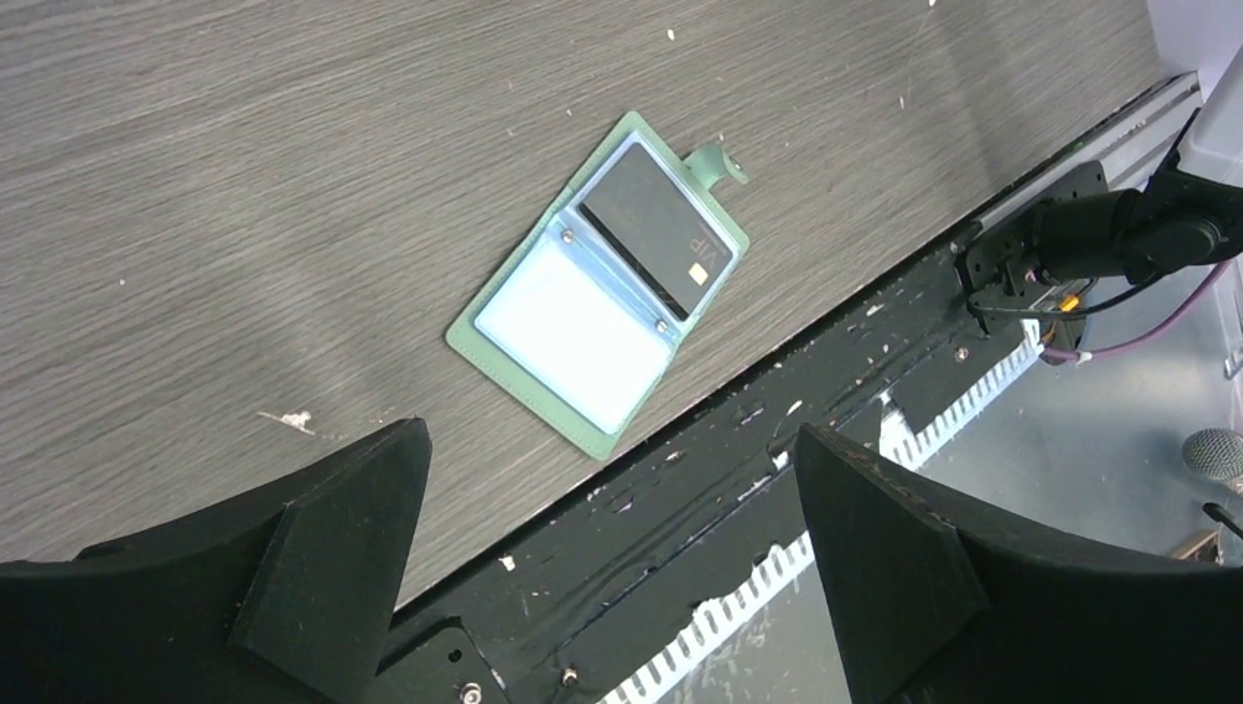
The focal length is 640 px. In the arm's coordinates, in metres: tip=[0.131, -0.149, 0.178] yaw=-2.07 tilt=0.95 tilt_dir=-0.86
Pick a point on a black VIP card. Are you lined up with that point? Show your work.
Black VIP card: at (654, 228)
Going straight down, the gripper lands at: (453, 390)
Error right in the picture ~ 0.103 m
Error up in the picture ~ 0.085 m
Picture right, in the arm's axes = (cos(yaw), sin(yaw)) = (cos(-2.07), sin(-2.07)) = (-0.479, -0.878)
Picture up, in the arm's axes = (-sin(yaw), cos(yaw)) = (0.878, -0.479)
Move = error right * picture right + error up * picture up = 0.103 * (-0.479, -0.878) + 0.085 * (0.878, -0.479) = (0.025, -0.131) m
Goal = tip + move = (0.131, -0.149) + (0.025, -0.131) = (0.156, -0.280) m
Length of the move = sqrt(0.025**2 + (-0.131)**2) = 0.133 m
Lined up (within 0.02 m)? 0.133 >= 0.02, so no
